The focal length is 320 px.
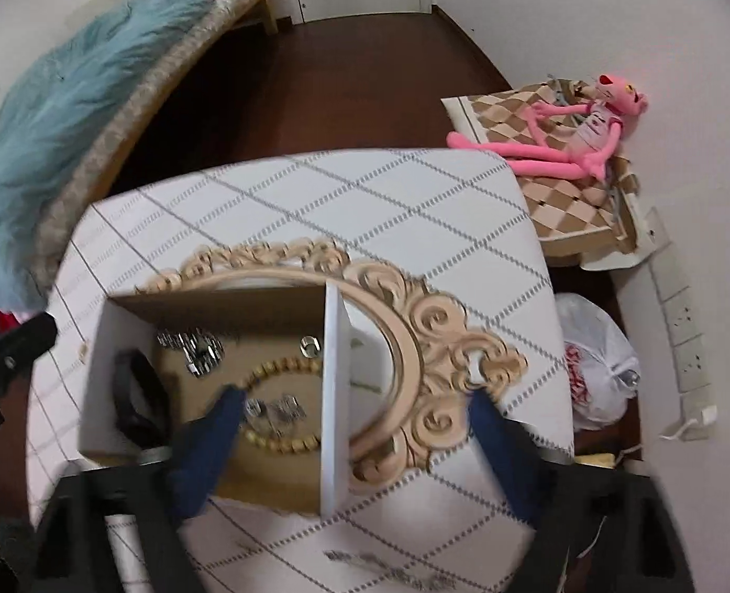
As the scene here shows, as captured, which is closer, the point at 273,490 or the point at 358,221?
the point at 273,490

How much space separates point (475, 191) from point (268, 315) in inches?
8.19

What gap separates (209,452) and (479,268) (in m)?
0.222

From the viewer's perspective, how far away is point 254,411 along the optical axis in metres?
0.207

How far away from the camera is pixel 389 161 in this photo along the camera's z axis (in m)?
0.294

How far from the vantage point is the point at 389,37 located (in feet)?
4.393

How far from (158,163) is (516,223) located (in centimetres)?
132.4

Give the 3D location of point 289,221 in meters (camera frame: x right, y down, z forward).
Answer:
(-0.066, -0.067, 0.274)

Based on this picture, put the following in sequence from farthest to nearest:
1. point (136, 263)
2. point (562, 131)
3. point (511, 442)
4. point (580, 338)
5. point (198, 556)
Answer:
point (562, 131) > point (580, 338) > point (136, 263) > point (198, 556) > point (511, 442)

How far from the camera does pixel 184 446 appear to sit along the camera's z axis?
0.233 feet

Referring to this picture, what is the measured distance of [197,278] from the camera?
259 millimetres

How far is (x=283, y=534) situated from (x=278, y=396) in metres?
0.102

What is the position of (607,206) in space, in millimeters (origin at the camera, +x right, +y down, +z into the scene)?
(516, -193, 524)

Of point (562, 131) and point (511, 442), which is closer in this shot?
point (511, 442)

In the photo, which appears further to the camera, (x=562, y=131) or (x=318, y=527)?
(x=562, y=131)

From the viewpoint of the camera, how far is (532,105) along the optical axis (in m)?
0.580

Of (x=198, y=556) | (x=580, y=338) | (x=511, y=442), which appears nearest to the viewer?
(x=511, y=442)

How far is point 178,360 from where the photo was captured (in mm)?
227

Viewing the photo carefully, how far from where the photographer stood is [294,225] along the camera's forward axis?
0.272 m

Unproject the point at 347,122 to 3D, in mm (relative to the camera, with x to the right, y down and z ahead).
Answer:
(-55, -608, 1009)

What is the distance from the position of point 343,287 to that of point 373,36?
5.929ft

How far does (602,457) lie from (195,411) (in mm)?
687

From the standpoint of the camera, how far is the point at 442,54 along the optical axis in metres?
1.224
